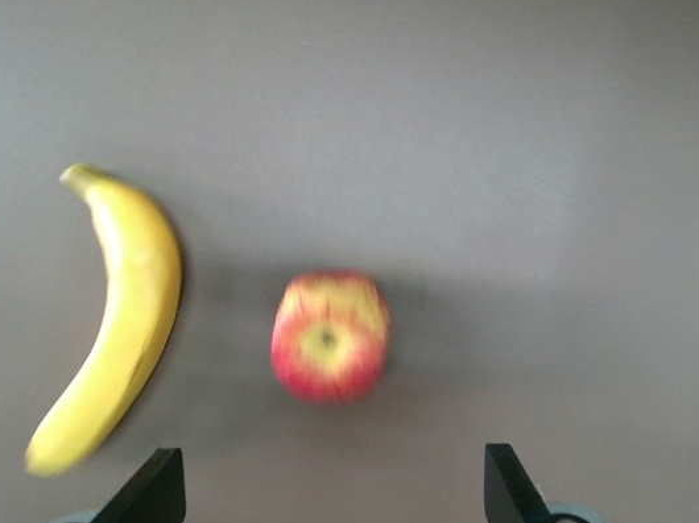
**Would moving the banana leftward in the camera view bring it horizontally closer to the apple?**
no

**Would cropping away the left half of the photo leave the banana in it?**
no

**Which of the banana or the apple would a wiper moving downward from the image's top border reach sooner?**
the banana

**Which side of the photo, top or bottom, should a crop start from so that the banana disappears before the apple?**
top

